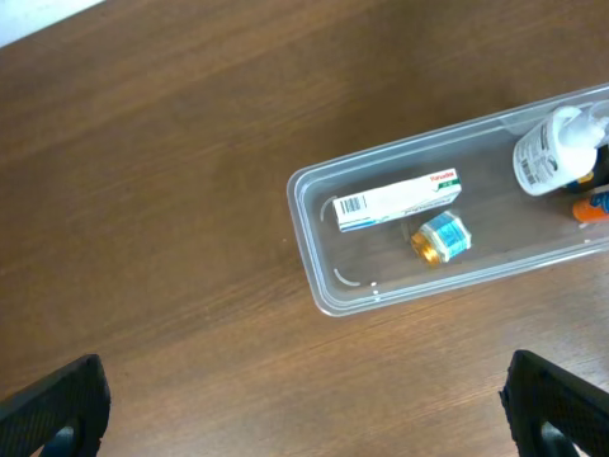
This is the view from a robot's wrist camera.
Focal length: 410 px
[request] What depth does the camera see pixel (347, 405) at, in inches? No need to be exact. Return JSON.
[reply] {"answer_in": 17}
[request] What depth does the camera see pixel (511, 60) at, in inches? No need to be exact. Return JSON.
[reply] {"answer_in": 18}
[request] What depth does the camera see pixel (372, 178) at, in inches? No need to be exact. Return JSON.
[reply] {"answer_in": 18}
[request] What depth does the camera see pixel (391, 67) at, in inches? No need to be exact. Return JSON.
[reply] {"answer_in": 18}
[request] What depth does the camera see pixel (175, 253) at, in inches? No need to be exact. Return JSON.
[reply] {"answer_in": 19}
[request] What depth does the camera see pixel (90, 241) at, in inches? No need to be exact. Return JSON.
[reply] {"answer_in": 19}
[request] How far away from the viewer does pixel (589, 366) sit, in inches? No need to be exact. Return JSON.
[reply] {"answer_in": 16}
